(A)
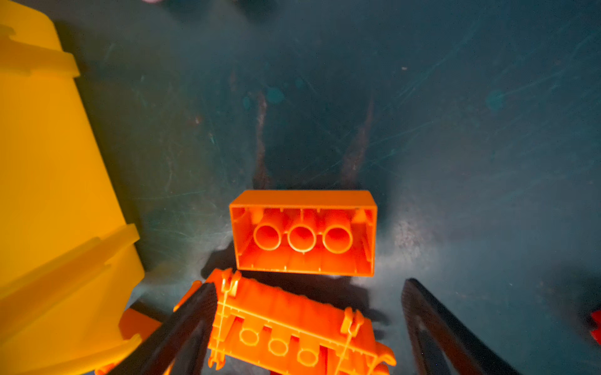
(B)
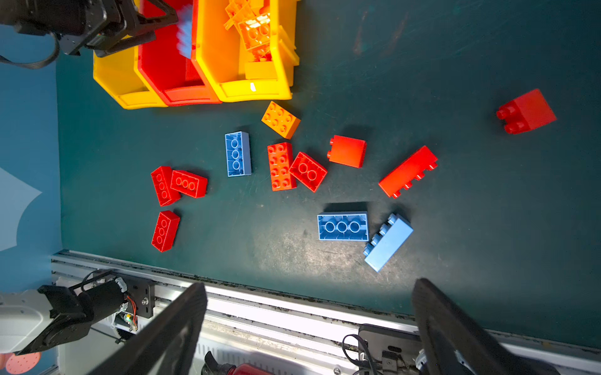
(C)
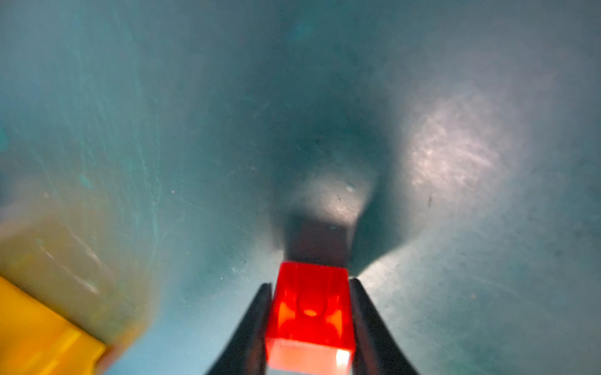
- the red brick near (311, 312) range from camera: 73 mm
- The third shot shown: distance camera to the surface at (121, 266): 141 mm
